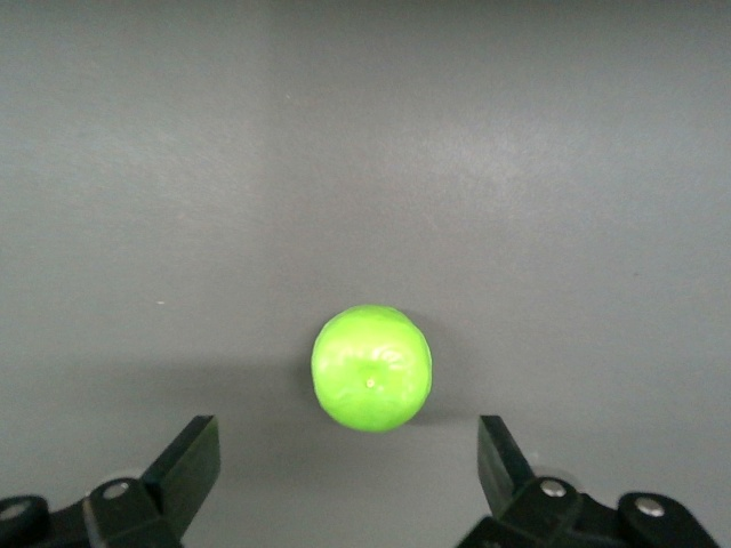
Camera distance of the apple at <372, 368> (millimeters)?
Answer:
about 248 millimeters
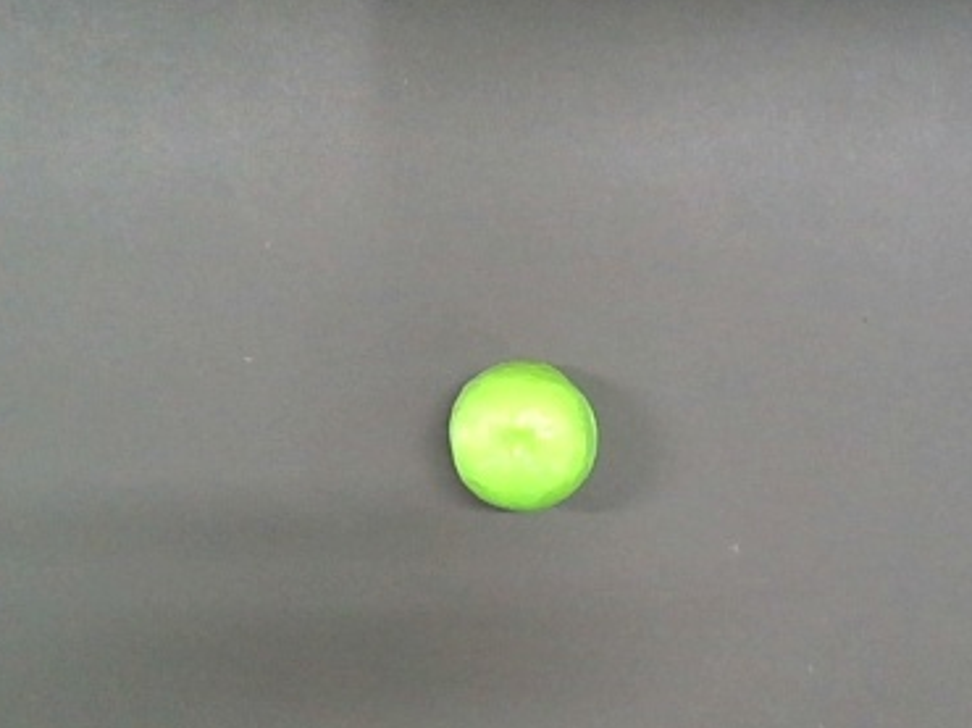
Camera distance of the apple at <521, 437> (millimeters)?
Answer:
about 504 millimeters
